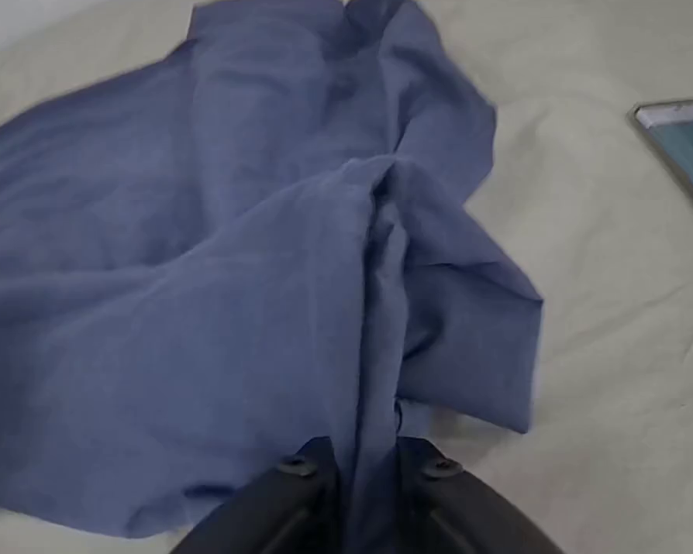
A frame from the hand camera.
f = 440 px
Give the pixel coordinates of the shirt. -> (121, 232)
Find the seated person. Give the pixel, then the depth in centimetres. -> Not found
